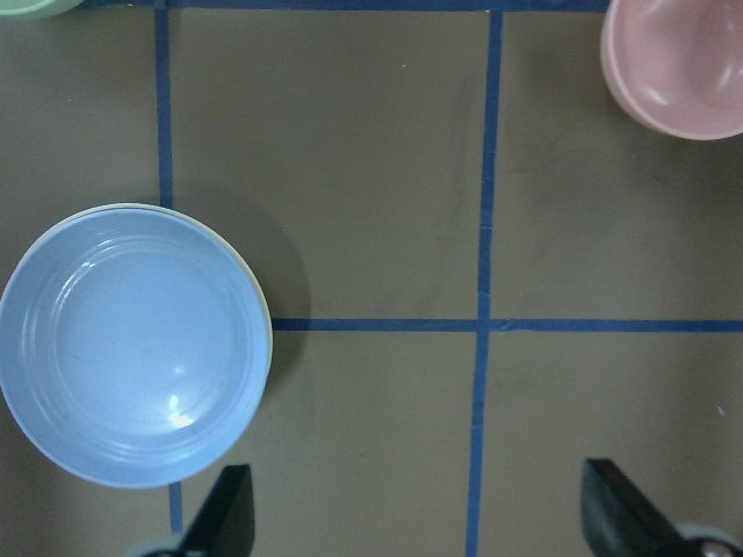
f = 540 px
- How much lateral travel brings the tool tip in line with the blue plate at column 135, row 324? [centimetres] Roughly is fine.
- From here, 20 cm to the left.
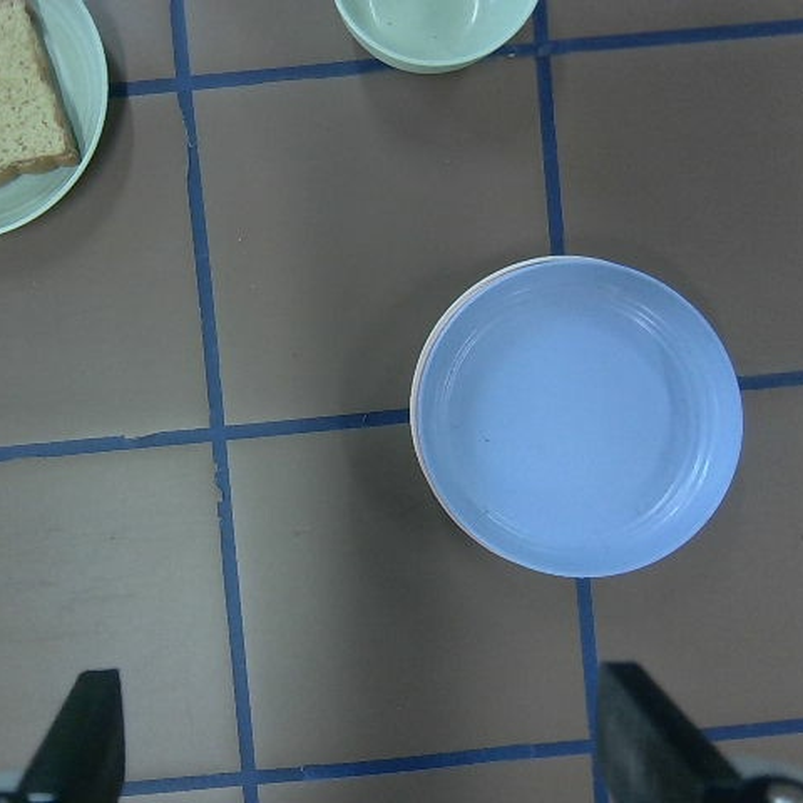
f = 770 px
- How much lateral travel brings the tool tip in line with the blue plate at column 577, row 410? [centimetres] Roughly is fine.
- From here, 18 cm to the right.
